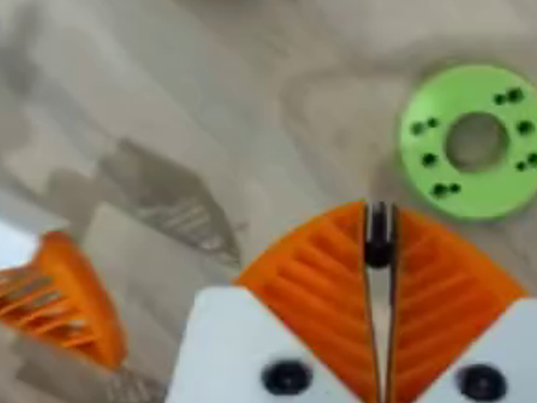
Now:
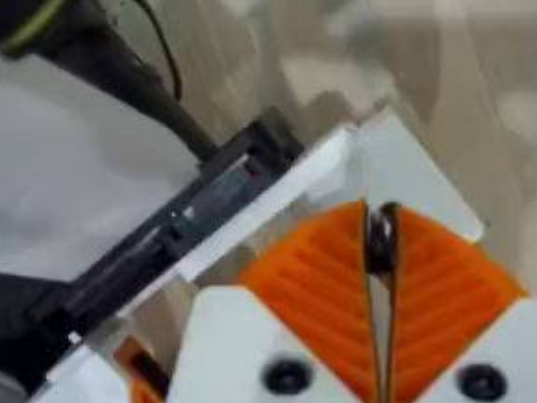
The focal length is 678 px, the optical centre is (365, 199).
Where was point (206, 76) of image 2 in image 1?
out of view
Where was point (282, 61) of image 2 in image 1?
[4, 162]
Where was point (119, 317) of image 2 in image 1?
out of view
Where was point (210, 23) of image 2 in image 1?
out of view
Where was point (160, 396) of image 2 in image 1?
out of view
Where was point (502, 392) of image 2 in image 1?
on the gripper
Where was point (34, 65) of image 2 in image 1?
out of view
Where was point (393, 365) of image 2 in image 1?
on the gripper
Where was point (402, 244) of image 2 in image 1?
on the gripper
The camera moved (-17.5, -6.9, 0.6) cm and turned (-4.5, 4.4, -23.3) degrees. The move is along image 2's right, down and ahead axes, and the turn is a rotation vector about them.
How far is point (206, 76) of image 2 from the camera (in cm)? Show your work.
In image 1: out of view, so can't triangulate
Depth ≈ 39.9 cm
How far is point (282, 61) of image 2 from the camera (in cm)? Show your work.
In image 1: (4, 162)
Lens distortion: small
Without the rotation = (4, 162) rotated by (4.5, -4.4, 23.3) degrees = (-12, -53)
Parallax in x = -12 - 282 = -294 px
Pixels from centre = -12 - 365 = -377 px
Depth = (focal length * move right - pixels from centre * move ahead) / parallax = (678 * (-17.5) - (-377) * 0.6) / (-294) = (-11865 - (-226.2)) / (-294) = -11638.8 / (-294) = 39.6 cm
